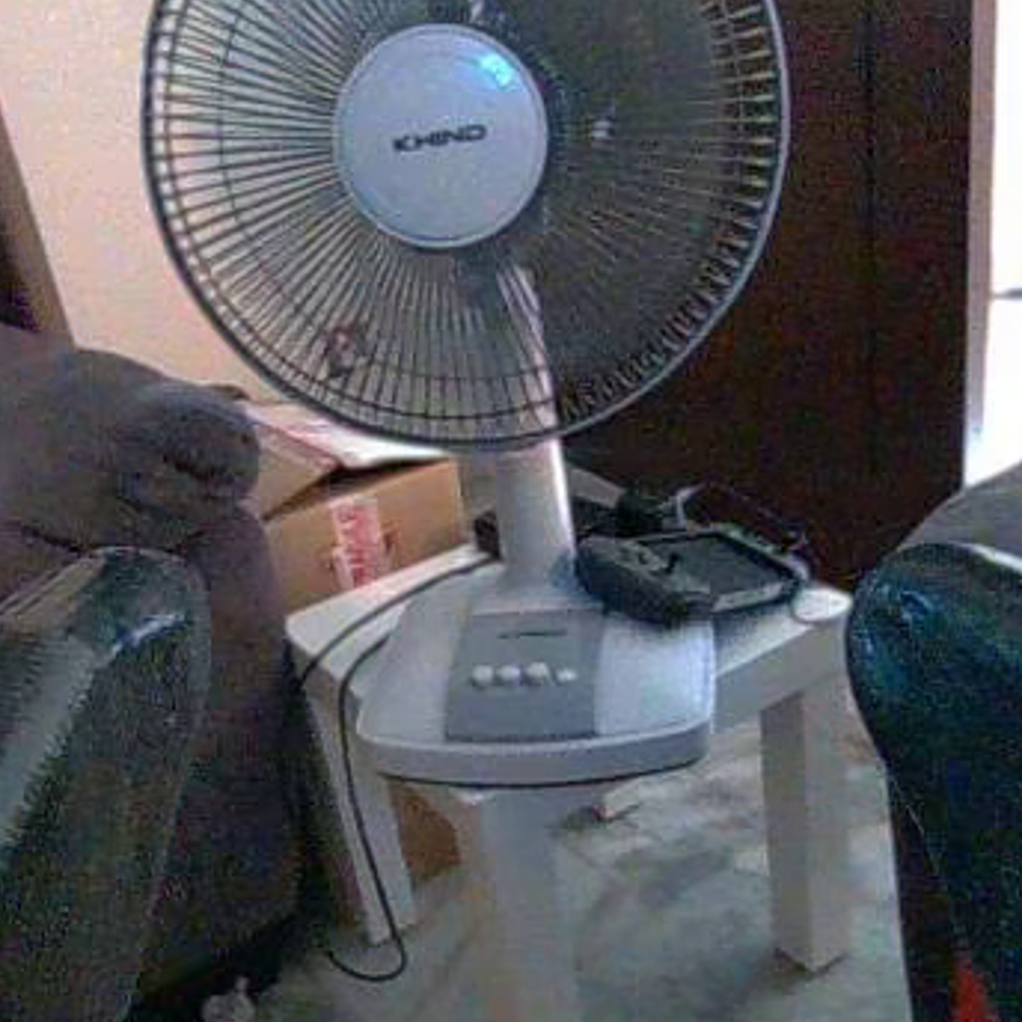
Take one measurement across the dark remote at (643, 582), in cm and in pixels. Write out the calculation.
Actual span ≈ 9.6 cm
Opposite edges: (577, 562), (711, 603)
Span in pixels = √((711 − 577)² + (603 − 562)²) = 140 px
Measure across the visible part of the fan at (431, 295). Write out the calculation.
Actual span ≈ 30.0 cm
Opposite edges: (194, 295), (735, 295)
Span in pixels = 735 − 194 = 541 px
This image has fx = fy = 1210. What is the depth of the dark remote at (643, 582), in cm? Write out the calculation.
Distance = focal length × actual span ÷ span in pixels = 1210 × 9.6 ÷ 140 = 83.0 cm
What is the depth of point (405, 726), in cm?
78.8
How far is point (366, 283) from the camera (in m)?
0.67
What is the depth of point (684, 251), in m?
0.66
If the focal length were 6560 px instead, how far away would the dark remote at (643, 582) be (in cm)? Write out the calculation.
Distance = focal length × actual span ÷ span in pixels = 6560 × 9.6 ÷ 140 = 449.8 cm
